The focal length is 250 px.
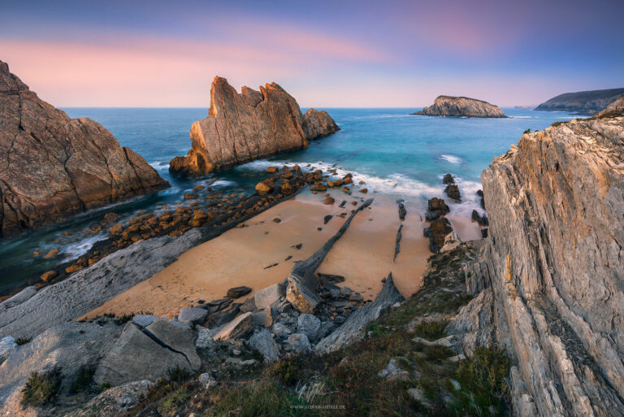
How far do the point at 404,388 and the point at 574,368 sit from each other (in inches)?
131

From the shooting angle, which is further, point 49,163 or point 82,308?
point 49,163

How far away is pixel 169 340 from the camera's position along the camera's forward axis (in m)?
8.26

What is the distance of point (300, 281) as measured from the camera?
14.9 metres

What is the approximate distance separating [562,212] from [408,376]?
6.02 m

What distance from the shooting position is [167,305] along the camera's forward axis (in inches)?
593

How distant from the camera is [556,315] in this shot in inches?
232

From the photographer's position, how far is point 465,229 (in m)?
24.5

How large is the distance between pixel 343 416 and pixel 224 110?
52.8 meters

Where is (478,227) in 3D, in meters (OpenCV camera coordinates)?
(16.92, 1.89, 24.92)

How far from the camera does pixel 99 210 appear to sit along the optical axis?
29.5m

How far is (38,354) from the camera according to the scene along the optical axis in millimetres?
7441

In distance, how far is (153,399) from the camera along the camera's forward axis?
6.16 metres

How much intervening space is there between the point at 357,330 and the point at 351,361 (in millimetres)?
3204

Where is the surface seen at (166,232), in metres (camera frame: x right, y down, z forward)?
(-14.05, 2.36, 23.81)

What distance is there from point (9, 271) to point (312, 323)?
25213mm

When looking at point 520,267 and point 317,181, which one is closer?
point 520,267

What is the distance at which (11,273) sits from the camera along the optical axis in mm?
19328

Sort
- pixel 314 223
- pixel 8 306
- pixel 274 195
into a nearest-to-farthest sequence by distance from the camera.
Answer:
pixel 8 306, pixel 314 223, pixel 274 195

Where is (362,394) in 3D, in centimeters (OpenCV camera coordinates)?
(123, 451, 596)

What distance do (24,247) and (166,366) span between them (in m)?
26.4

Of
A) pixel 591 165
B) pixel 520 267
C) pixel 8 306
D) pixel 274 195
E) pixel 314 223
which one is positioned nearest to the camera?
pixel 591 165

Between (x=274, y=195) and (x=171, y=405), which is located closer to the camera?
(x=171, y=405)
